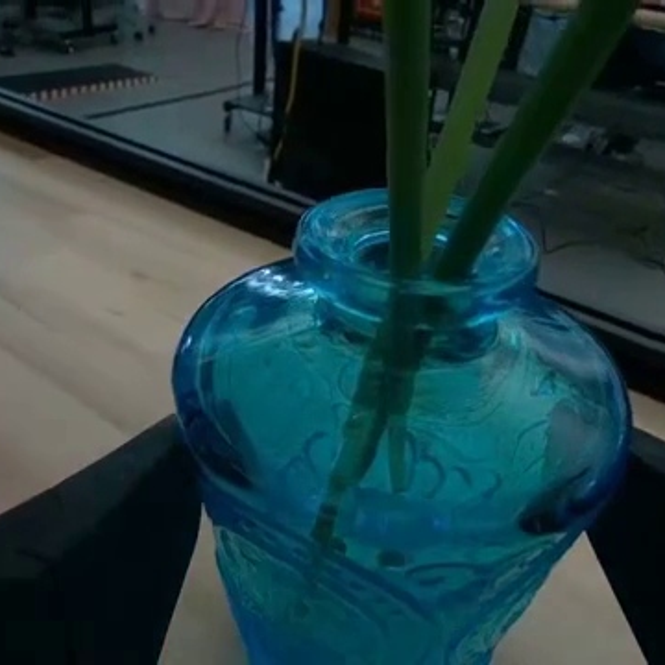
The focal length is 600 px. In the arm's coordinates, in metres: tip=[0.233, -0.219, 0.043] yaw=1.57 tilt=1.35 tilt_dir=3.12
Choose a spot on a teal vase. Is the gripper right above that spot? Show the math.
Teal vase: at (398, 444)
Spot straight below the gripper: (356, 618)
Error right in the image ≈ -0.006 m, ignoring height (the point only appears right of the landing spot because of the viewpoint)
Error up in the image ≈ -0.026 m, ignoring height (the point only appears above the landing spot because of the viewpoint)
Image right, in the arm's axes = (cos(yaw), sin(yaw)) = (cos(1.57), sin(1.57)) = (0.001, 1.000)
Image up, in the arm's axes = (-sin(yaw), cos(yaw)) = (-1.000, 0.001)
Move = error right × image right + error up × image up = -0.006 × (0.001, 1.000) + (-0.026) × (-1.000, 0.001) = (0.026, -0.006) m
Goal = tip + move = (0.233, -0.219) + (0.026, -0.006) = (0.259, -0.225) m
Distance to move = √(0.026² + (-0.006)²) = 0.027 m
Lined up (within 0.02 m)? 0.027 ≥ 0.02, so no
